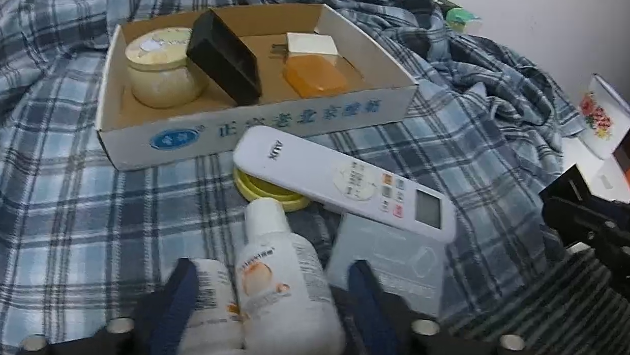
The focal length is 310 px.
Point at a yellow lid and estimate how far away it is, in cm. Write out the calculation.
Location: (268, 192)
Edge pixels: (234, 181), (302, 209)
Size in the image = sqrt((302 - 234)^2 + (209 - 181)^2) = 74 px
Real size ≈ 4.5 cm
Depth = focal length * real size / size in the image = 310 * 4.5 / 74 = 18.9 cm
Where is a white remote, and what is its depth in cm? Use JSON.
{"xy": [345, 180], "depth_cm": 17.7}
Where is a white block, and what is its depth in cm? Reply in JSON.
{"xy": [311, 45], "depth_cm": 29.0}
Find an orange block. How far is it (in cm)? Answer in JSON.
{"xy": [317, 75], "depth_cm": 25.7}
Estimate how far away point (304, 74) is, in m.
0.256
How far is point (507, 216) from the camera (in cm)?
19.3
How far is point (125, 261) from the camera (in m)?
0.160
